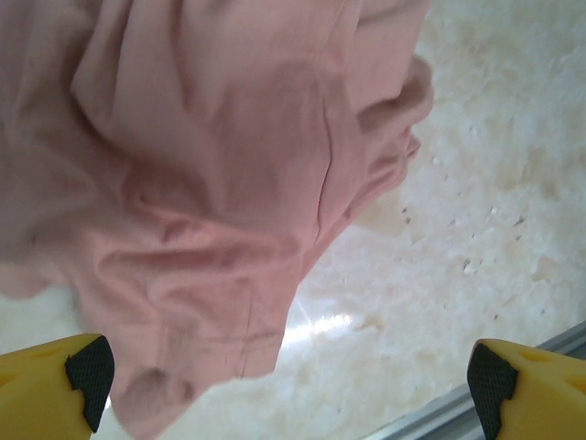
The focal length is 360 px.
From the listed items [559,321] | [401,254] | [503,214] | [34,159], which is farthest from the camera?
[559,321]

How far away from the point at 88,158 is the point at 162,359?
0.112m

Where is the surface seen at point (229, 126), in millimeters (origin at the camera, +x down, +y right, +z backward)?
(-45, -27, -166)

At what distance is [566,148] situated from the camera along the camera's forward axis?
0.361 m

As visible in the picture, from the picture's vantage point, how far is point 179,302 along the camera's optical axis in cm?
18.1

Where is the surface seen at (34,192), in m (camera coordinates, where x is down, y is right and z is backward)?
(-0.014, -0.114, -0.161)

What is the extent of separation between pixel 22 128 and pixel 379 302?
0.238 metres

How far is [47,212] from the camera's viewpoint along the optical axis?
161mm

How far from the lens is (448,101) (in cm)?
28.8

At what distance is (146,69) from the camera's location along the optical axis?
6.03 inches

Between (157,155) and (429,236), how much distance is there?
0.216 metres

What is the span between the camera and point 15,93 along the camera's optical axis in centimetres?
16.5

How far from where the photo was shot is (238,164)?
16.7cm

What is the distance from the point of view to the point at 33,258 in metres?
0.164

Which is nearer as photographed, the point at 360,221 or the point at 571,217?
the point at 360,221

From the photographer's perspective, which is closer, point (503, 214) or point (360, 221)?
point (360, 221)

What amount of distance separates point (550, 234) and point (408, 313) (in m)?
0.194

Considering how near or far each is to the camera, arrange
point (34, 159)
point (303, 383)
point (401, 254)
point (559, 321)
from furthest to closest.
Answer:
point (559, 321) → point (401, 254) → point (303, 383) → point (34, 159)

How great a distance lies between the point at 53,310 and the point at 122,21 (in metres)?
0.141

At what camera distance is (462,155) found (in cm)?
29.8

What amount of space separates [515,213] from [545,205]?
0.157 ft

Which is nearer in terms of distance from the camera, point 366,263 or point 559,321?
point 366,263

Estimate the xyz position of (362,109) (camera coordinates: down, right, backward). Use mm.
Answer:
(-68, 45, -215)
